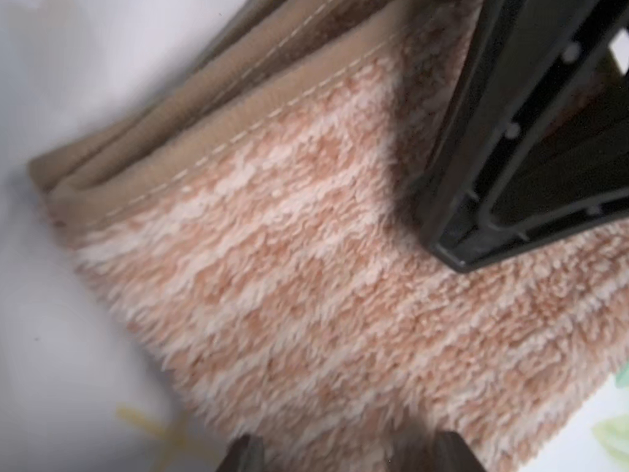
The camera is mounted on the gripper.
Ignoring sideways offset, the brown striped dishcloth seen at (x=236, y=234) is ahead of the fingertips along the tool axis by 2.2 centimetres.
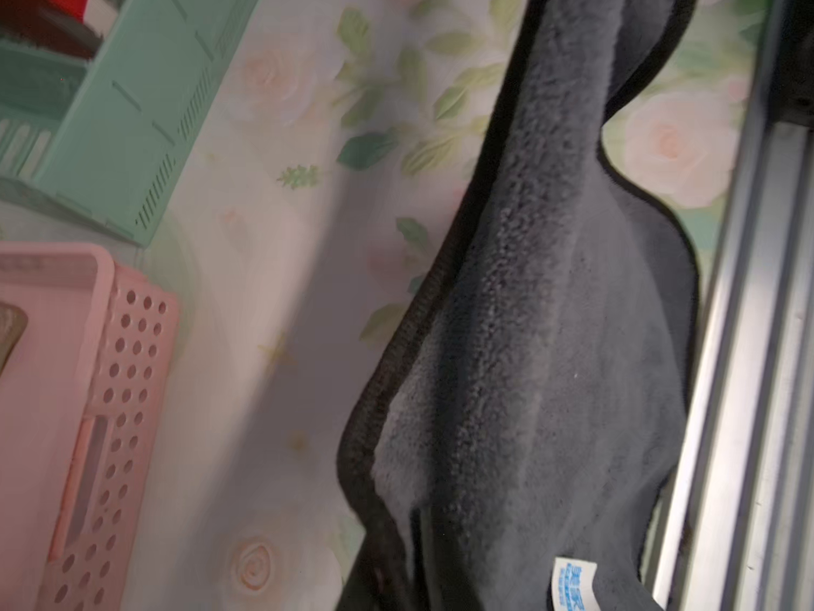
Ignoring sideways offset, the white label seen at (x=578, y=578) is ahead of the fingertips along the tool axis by 4.9 centimetres.
